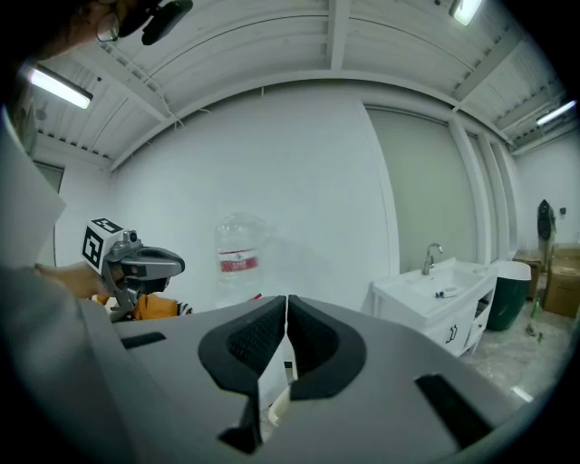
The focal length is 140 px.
Prompt: How much further away from here is pixel x=190, y=132 than pixel x=404, y=266?
a. 16 cm b. 11 cm c. 25 cm d. 37 cm
Response: a

Prompt: Give the depth of pixel x=169, y=255 relative to the camera.
a. 9 cm b. 19 cm c. 4 cm
Response: b

Prompt: What's the distance to pixel x=306, y=207 from the camera position?
a. 100 cm b. 673 cm c. 189 cm d. 356 cm
Response: a

Prompt: Please estimate how far pixel x=326, y=112 lies from pixel x=169, y=255.
a. 150 cm b. 482 cm c. 84 cm d. 269 cm
Response: a

Prompt: I need to know: is pixel x=326, y=178 over 48 cm from the camera?
a. No b. Yes
Response: b

Prompt: What's the length of the vector from pixel x=306, y=207 to pixel x=233, y=142?
a. 186 cm b. 45 cm c. 92 cm
Response: c

